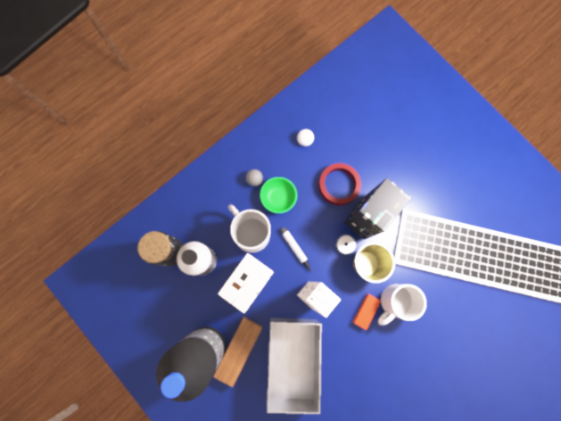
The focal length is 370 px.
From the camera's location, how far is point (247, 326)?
816 mm

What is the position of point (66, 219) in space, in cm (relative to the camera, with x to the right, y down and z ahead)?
(-95.0, 4.2, 164.8)

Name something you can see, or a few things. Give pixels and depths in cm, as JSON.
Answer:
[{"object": "marker", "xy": [294, 247], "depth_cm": 86.3}, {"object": "bowl", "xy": [278, 194], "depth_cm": 89.6}, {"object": "block", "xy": [238, 351], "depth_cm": 80.5}]

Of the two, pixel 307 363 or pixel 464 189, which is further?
pixel 464 189

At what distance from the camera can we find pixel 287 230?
2.870ft

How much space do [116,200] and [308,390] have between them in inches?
49.21

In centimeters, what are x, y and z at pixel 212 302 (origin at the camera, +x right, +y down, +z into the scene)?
(-15.5, 21.1, 84.8)

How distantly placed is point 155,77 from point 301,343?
58.53 inches

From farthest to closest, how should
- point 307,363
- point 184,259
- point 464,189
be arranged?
point 464,189, point 307,363, point 184,259

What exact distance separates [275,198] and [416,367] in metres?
0.502

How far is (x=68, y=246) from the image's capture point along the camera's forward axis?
1.627m

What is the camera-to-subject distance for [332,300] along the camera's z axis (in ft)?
2.195

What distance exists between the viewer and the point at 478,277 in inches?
34.25

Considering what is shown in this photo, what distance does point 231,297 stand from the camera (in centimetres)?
69.6

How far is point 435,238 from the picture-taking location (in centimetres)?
88.0

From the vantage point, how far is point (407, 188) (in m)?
0.917

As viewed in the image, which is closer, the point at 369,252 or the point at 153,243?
the point at 153,243

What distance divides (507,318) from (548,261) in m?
0.168
